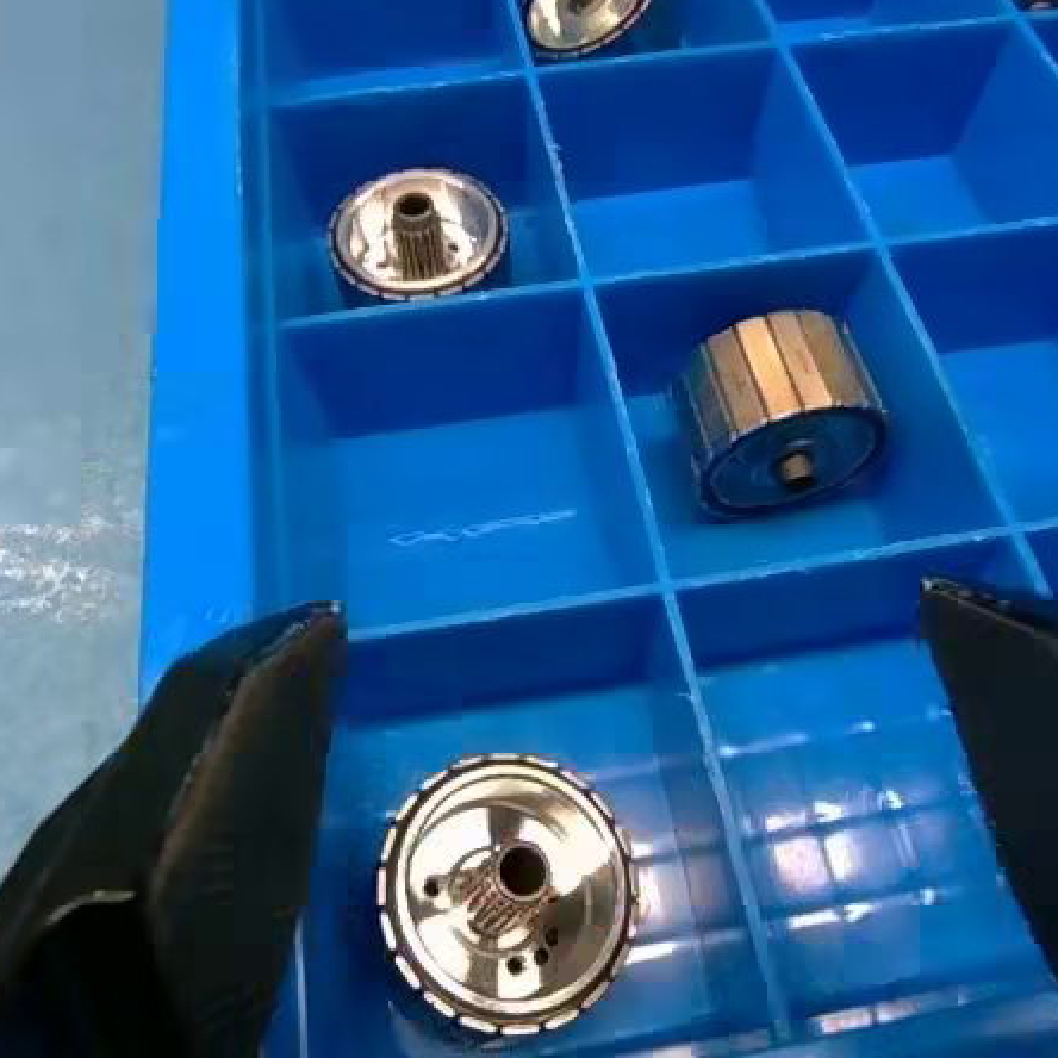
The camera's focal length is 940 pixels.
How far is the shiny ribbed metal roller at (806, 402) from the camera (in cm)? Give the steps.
True size ≈ 3.1 cm
Edges: (687, 434), (871, 385)
Size in the image = √((871 - 687)² + (434 - 385)²) = 190 px
Distance from the camera = focal length · true size / size in the image = 940 · 3.1 / 190 = 15.3 cm
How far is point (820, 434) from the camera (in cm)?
15.3
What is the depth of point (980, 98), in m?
0.20
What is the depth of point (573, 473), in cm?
17.2
